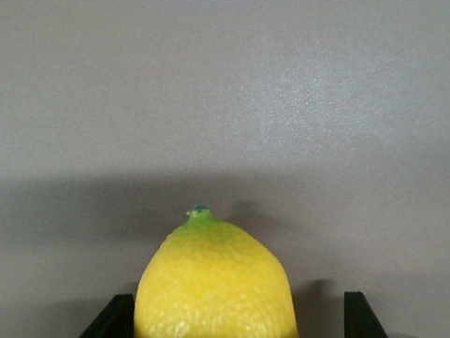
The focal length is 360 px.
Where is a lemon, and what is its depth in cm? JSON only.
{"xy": [217, 329], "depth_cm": 11.1}
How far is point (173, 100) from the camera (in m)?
0.162
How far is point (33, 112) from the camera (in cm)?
16.0
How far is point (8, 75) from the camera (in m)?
0.159
